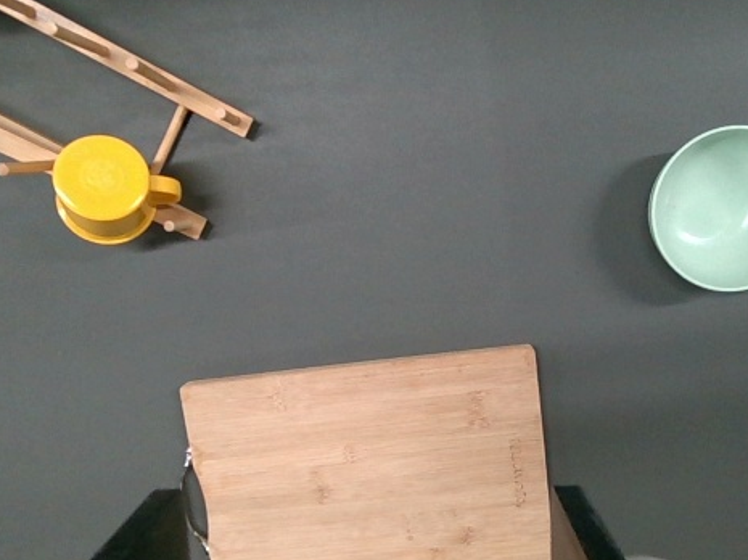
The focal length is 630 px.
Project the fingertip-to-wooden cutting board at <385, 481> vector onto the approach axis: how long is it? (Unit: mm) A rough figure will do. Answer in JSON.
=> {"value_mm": 410}
